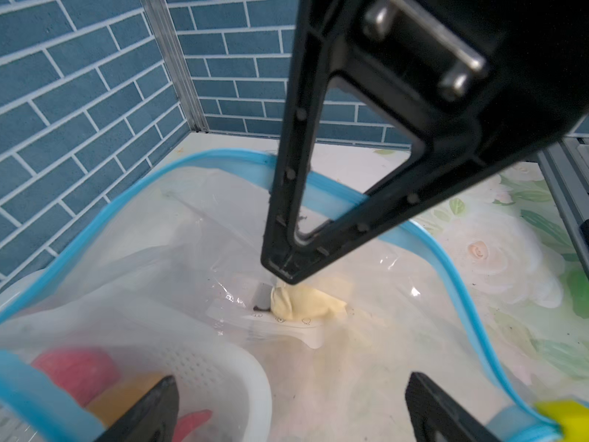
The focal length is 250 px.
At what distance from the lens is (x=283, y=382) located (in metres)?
0.239

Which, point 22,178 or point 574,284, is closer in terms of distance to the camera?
point 574,284

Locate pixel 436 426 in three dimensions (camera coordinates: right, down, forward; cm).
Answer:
(4.2, 5.7, 6.9)

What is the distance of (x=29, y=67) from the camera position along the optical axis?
36.3cm

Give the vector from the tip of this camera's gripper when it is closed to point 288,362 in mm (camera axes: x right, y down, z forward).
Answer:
(-5, 82, 162)

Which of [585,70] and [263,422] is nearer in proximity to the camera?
[585,70]

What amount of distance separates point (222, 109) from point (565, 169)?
687 millimetres

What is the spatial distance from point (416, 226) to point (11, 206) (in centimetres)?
52.8

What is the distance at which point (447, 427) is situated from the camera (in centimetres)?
6.5

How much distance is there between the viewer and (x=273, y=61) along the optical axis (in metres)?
0.533

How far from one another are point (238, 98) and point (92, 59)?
27.1 cm

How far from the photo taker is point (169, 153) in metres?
0.601

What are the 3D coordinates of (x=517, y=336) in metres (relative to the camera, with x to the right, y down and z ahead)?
(0.234, 0.113, 0.252)

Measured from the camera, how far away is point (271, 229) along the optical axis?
0.264ft

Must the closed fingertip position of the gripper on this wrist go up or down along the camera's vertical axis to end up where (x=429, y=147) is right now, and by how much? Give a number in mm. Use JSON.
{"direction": "up", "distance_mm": 76}

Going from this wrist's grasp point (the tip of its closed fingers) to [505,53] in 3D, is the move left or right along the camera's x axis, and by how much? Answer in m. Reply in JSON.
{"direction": "right", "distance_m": 0.042}

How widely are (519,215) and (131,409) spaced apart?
47.7 cm

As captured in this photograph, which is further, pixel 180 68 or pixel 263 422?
pixel 180 68

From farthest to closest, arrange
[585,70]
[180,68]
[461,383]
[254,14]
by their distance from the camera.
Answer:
[180,68] > [254,14] > [461,383] > [585,70]

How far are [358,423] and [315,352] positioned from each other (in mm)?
69

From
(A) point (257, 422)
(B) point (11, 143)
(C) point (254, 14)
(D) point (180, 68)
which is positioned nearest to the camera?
(A) point (257, 422)

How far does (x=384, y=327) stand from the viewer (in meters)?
0.268

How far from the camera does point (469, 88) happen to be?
0.179ft

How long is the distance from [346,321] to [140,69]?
1.963 ft

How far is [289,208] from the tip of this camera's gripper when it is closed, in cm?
6.2

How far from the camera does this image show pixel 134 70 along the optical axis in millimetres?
511

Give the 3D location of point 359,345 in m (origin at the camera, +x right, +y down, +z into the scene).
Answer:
(0.070, 0.126, 0.258)
